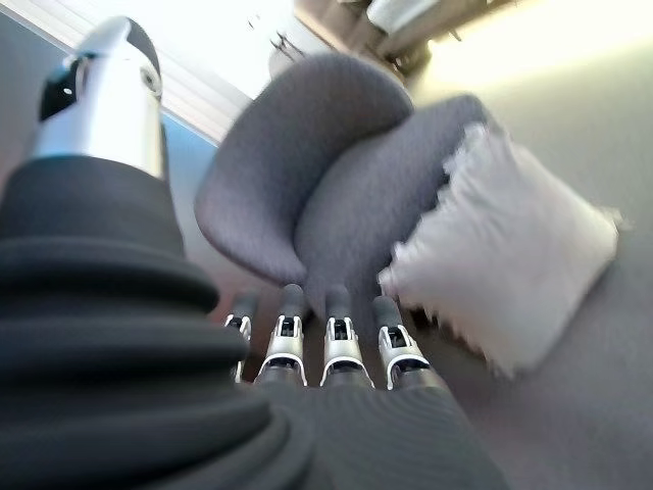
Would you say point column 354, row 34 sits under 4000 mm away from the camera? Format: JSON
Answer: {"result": true}
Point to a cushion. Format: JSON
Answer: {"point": [505, 277]}
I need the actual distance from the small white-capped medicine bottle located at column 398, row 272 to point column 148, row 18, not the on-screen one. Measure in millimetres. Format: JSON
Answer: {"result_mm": null}
